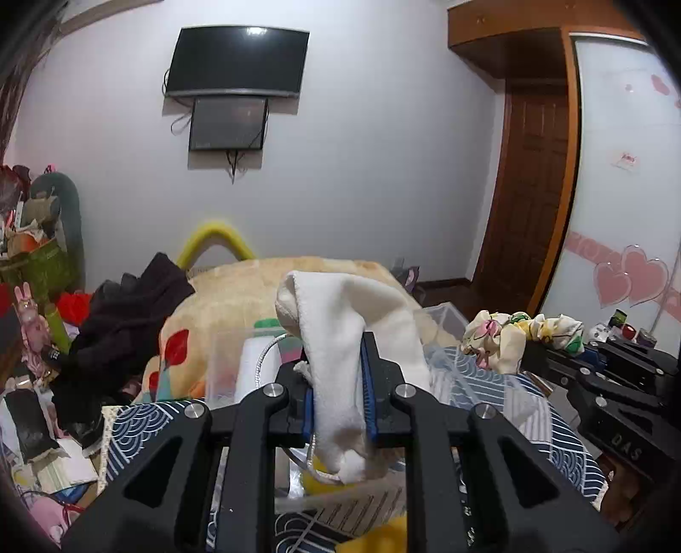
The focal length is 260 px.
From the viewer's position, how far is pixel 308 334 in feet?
0.273

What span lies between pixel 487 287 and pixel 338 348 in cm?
236.9

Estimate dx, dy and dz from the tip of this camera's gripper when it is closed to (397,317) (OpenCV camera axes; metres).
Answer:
(0.030, -0.012, 0.004)

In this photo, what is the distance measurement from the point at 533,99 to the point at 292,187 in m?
2.055

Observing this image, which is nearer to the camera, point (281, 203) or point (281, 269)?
point (281, 269)

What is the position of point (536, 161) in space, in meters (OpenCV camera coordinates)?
(1.505, -0.878, 1.464)

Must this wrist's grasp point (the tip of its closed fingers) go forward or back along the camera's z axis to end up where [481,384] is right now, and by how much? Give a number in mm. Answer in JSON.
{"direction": "forward", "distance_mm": 137}

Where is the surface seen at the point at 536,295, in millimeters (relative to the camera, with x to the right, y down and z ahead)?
(1010, 104, 1081)

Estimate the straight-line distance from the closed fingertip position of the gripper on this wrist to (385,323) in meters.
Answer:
0.025

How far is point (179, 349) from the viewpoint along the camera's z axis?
0.447 m

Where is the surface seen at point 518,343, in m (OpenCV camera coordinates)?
(0.100, 0.039, 0.120)

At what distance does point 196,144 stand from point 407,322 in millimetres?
1366

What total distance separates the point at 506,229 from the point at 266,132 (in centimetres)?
191.8

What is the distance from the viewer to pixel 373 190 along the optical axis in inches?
63.10

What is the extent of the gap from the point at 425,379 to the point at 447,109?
203.7cm

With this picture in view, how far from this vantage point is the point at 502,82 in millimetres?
1522

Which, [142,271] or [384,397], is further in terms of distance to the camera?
[142,271]

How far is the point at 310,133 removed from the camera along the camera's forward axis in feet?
4.299

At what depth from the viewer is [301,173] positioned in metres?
1.394

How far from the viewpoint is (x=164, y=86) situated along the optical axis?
867mm

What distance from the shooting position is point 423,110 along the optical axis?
4.844 feet

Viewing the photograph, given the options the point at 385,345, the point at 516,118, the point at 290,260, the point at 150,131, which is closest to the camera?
the point at 385,345

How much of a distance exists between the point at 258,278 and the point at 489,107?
2302mm

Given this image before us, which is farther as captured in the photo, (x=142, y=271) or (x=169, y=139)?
(x=142, y=271)

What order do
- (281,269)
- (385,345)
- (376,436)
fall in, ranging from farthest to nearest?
(281,269) > (385,345) > (376,436)

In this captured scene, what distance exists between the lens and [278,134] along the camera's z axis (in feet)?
4.103

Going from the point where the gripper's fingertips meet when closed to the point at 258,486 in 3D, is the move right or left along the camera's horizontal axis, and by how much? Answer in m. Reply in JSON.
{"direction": "left", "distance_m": 0.018}
